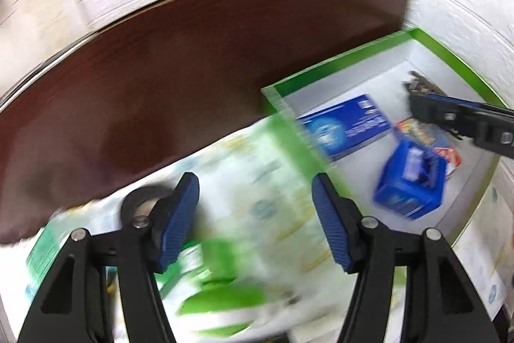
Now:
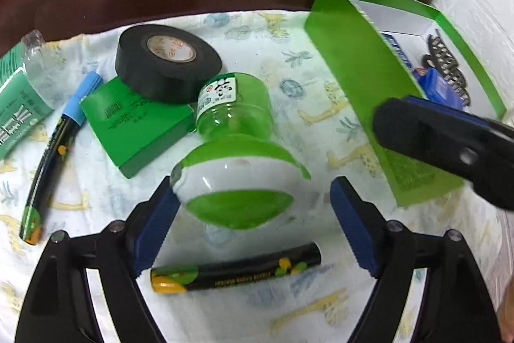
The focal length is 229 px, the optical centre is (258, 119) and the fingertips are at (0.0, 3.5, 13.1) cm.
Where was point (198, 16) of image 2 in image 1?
[171, 166]
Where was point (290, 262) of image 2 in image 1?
out of view
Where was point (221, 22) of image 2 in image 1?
[190, 166]
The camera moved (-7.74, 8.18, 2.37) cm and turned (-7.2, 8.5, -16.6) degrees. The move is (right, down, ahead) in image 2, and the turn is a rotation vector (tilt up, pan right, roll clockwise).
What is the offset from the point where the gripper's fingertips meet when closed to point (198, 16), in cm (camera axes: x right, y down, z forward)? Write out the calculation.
In image 1: (171, 166)
Lens distortion: too large to triangulate
Depth by eye ≈ 18.6 cm
Right of the camera ≈ -5.4 cm
Down from the camera ≈ -9.2 cm
From the fingertips = (right, down, depth) - fingertips = (-5.4, -9.2, 18.6) - (0.0, 3.5, 13.1) = (-5.4, -12.7, 5.5) cm
Between the fingers? no
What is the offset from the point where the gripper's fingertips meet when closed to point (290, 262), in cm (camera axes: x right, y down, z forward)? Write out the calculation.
In image 1: out of view, so can't triangulate
Depth by eye ≈ 11.2 cm
Right of the camera ≈ 1.9 cm
Down from the camera ≈ 8.1 cm
From the fingertips = (right, down, depth) - fingertips = (1.9, 8.1, 11.2) - (0.0, 3.5, 13.1) = (1.9, 4.6, -1.9) cm
Between the fingers? no
